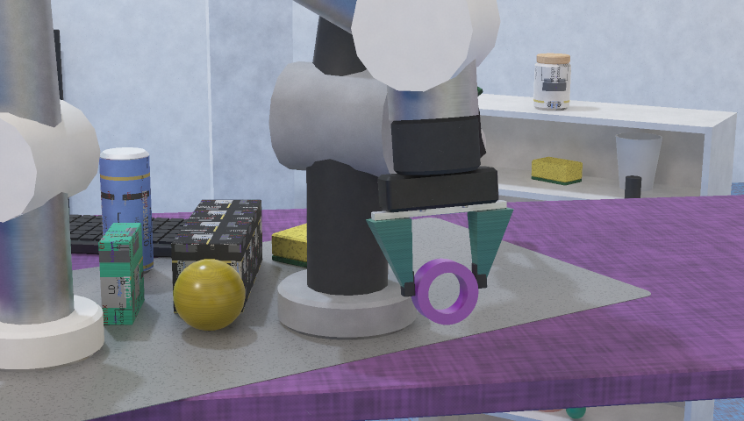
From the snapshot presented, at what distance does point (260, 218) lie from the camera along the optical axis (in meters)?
1.281

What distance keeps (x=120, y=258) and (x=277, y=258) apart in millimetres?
264

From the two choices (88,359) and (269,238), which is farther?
(269,238)

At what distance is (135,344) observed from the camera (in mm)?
1039

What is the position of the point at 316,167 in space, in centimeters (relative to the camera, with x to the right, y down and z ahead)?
(-5.1, -4.0, 105.3)

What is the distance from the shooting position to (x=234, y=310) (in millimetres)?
1057

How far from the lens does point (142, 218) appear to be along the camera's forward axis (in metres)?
1.237

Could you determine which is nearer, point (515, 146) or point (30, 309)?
point (30, 309)

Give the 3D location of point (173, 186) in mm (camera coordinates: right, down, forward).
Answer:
(-796, -97, 4609)

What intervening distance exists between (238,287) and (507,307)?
0.275 metres

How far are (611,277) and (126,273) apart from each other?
1.716 feet

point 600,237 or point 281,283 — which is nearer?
point 281,283

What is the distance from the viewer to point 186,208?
464.4cm

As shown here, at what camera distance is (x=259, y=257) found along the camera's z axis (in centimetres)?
127.5

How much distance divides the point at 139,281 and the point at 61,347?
0.553 ft

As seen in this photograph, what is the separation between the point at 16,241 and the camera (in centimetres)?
96.6

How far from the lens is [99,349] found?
3.365ft

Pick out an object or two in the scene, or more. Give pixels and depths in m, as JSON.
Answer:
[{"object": "box", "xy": [121, 273], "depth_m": 1.078}]
